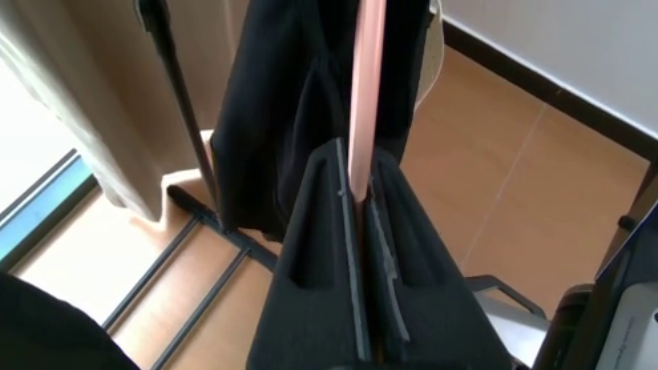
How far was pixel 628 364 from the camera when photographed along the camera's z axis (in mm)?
270

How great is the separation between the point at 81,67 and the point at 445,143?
1.069 meters

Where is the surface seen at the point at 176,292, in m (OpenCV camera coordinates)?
(-0.397, 0.277, 1.100)

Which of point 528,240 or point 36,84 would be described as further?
point 528,240

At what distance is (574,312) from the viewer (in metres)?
0.387

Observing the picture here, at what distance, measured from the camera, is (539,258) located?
1.254 meters

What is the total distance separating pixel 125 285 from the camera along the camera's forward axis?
109.7 cm

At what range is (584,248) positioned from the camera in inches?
50.32

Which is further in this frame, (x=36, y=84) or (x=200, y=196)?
(x=200, y=196)

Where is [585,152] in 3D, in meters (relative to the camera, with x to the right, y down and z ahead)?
(0.844, -0.108, 1.420)

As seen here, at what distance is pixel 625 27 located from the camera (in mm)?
1170

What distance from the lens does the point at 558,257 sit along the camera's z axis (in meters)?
1.258

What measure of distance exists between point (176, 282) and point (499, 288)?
795 millimetres

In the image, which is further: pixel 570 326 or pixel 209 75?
pixel 209 75

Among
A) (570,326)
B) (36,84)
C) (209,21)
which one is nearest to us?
(570,326)

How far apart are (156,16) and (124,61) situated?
1.166 ft

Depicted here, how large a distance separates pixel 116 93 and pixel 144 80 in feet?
0.198

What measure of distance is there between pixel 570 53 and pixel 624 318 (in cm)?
126.6

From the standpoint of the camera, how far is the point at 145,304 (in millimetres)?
1081

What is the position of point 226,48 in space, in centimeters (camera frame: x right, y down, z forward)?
(-23.8, -31.5, 97.4)

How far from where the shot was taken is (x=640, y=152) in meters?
1.413

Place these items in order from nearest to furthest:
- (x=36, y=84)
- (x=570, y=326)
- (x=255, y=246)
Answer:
(x=570, y=326)
(x=36, y=84)
(x=255, y=246)

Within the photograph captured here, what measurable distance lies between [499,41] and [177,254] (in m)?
1.222
